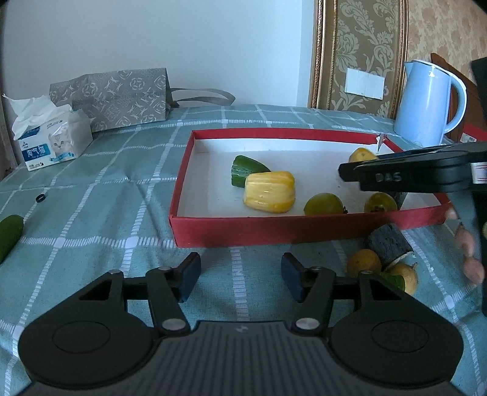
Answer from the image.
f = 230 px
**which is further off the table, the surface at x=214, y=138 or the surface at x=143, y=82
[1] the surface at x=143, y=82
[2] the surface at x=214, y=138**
[1] the surface at x=143, y=82

